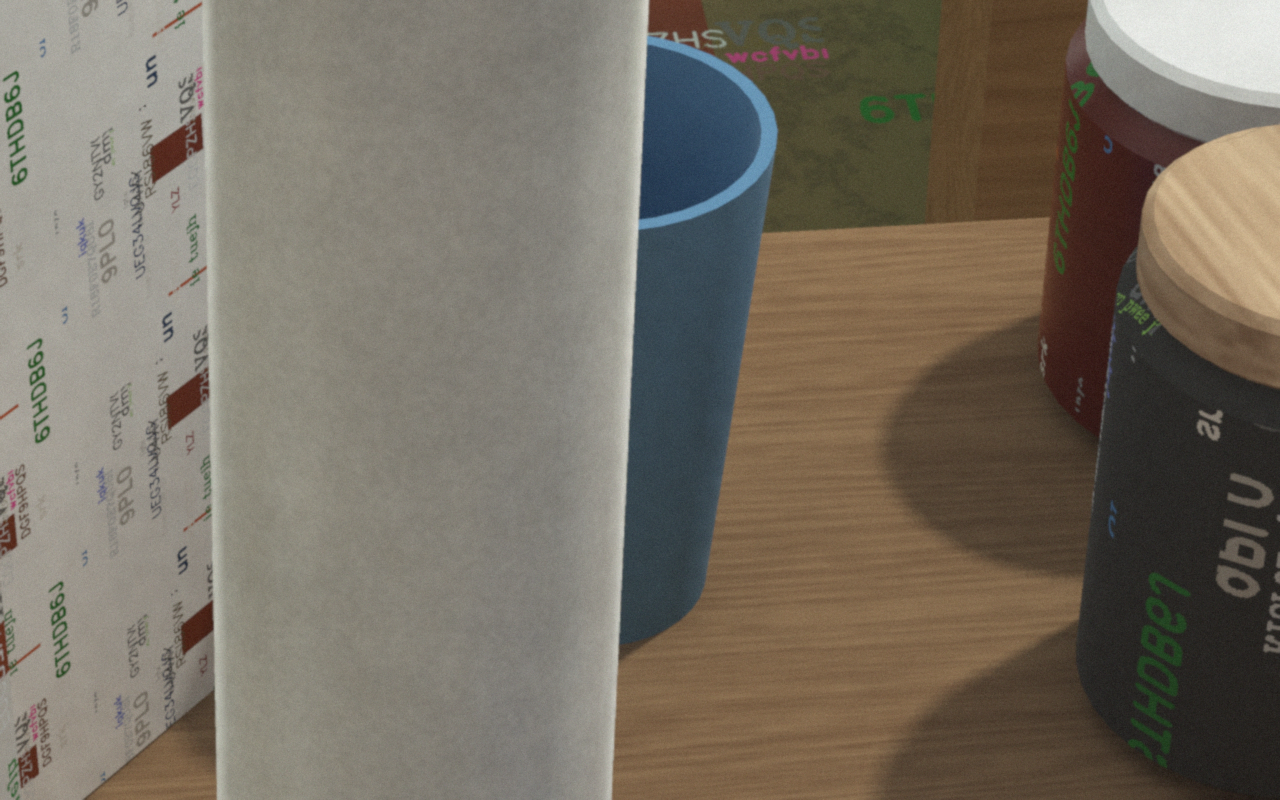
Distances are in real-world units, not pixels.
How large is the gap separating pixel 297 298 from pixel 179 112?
13.80 inches

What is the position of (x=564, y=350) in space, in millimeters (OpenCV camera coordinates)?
(-7, -5, 380)

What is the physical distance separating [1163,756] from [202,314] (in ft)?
0.665

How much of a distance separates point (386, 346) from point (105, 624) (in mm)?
398

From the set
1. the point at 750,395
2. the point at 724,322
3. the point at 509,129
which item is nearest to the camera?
the point at 509,129

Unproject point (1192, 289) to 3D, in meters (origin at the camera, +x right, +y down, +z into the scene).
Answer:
(0.099, -0.020, 0.726)

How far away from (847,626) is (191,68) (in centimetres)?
19.2

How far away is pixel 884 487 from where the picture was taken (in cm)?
85.9

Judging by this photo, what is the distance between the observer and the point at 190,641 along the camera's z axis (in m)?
0.789

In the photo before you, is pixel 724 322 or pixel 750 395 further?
pixel 750 395

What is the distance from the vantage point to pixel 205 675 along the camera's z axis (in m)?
0.798

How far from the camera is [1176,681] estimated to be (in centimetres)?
76.9

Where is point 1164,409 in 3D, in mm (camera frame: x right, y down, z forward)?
(95, 2, 739)

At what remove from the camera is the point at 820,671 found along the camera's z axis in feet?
2.664

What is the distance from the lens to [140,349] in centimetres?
73.6

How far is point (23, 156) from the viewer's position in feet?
2.248

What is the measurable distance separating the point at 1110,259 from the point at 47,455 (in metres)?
0.235

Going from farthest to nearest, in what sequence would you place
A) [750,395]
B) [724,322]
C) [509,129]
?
[750,395] → [724,322] → [509,129]

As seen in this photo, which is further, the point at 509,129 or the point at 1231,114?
the point at 1231,114

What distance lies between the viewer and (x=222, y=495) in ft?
1.304

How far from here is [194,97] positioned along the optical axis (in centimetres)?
72.1

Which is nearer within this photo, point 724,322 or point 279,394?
point 279,394

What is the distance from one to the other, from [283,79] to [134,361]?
1.243ft
